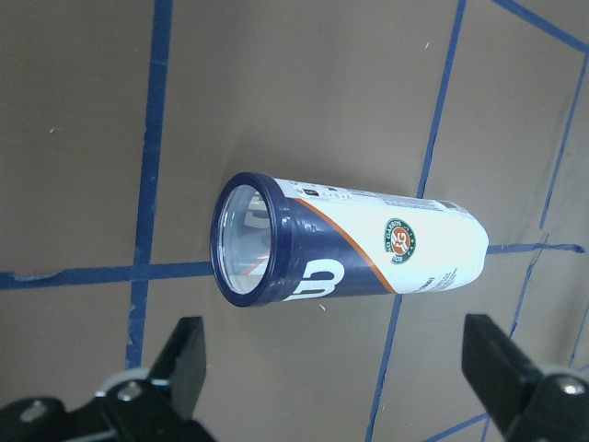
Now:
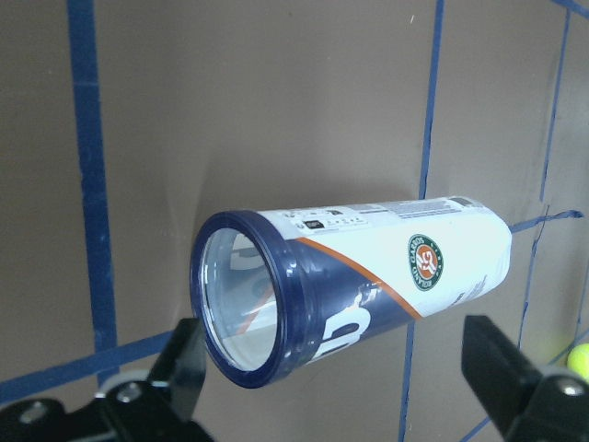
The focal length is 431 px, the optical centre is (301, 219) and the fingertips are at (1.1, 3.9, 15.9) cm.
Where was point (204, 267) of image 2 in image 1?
[225, 213]
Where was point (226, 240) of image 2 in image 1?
[245, 197]
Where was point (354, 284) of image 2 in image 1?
[334, 242]
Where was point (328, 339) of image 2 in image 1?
[307, 278]
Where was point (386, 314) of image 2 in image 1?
[357, 272]
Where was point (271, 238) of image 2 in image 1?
[276, 194]
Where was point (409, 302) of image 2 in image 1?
[380, 270]
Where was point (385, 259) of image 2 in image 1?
[364, 229]
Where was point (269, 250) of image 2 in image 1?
[272, 201]
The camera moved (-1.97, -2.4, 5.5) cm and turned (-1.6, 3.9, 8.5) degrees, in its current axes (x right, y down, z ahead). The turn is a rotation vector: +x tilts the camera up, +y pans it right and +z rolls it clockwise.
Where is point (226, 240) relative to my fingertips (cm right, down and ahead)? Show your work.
In image 1: (245, 197)
Lens distortion: small
Corrected for the turn = (245, 197) rotated by (1.6, -3.9, -8.5) degrees = (211, 195)
Disparity in y = 195 − 240 = -45 px
Pixels from centre = 195 − 219 = -24 px
Depth = (focal length × move down − pixels from centre × move ahead) / disparity = (431 × (-2.4) − (-24) × 5.5) / (-45) = (-1034.4 − (-132)) / (-45) = -902.4 / (-45) = 20.1 cm
Right of the camera = (x − centre x) × depth / focal length = (226 − 301) × 20.1 / 431 = -3.5 cm
Down from the camera = (y − centre y) × depth / focal length = (240 − 219) × 20.1 / 431 = 1.0 cm
From the fingertips = (right, down, depth) − fingertips = (-3.5, 1.0, 20.1) − (1.1, 3.9, 15.9) = (-4.6, -2.9, 4.2) cm
Is that point where the fingertips would close? no
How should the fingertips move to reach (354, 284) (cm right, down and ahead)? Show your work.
In image 1: (334, 242)
Lens distortion: small
Corrected for the turn = (334, 242) rotated by (1.6, -3.9, -8.5) degrees = (307, 227)
Disparity in y = 227 − 284 = -57 px
Pixels from centre = 227 − 219 = 8 px
Depth = (focal length × move down − pixels from centre × move ahead) / disparity = (431 × (-2.4) − 8 × 5.5) / (-57) = (-1034.4 − 44) / (-57) = -1078.4 / (-57) = 18.9 cm
Right of the camera = (x − centre x) × depth / focal length = (354 − 301) × 18.9 / 431 = 2.3 cm
Down from the camera = (y − centre y) × depth / focal length = (284 − 219) × 18.9 / 431 = 2.9 cm
From the fingertips = (right, down, depth) − fingertips = (2.3, 2.9, 18.9) − (1.1, 3.9, 15.9) = (1.2, -1.0, 3.0) cm
Is that point where the fingertips would close? no
